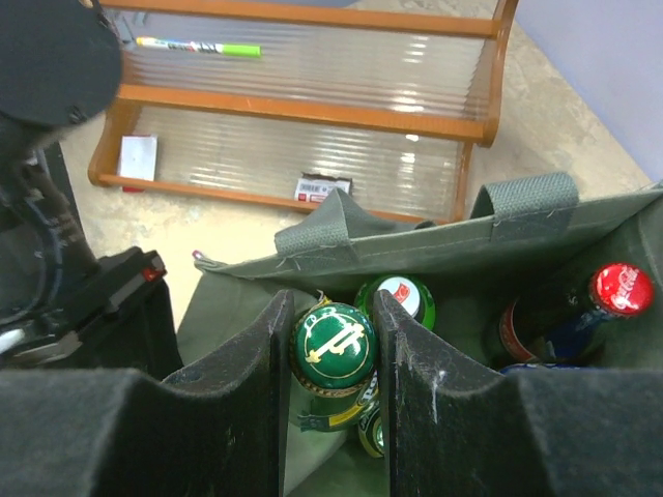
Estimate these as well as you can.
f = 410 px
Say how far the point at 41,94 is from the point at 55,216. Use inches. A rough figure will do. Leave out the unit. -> 3
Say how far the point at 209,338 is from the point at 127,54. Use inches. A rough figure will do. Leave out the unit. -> 15
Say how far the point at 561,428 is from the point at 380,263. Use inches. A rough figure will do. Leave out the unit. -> 9
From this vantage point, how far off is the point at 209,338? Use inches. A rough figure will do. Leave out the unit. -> 10
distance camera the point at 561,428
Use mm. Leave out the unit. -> 31
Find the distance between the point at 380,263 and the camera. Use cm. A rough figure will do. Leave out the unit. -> 25
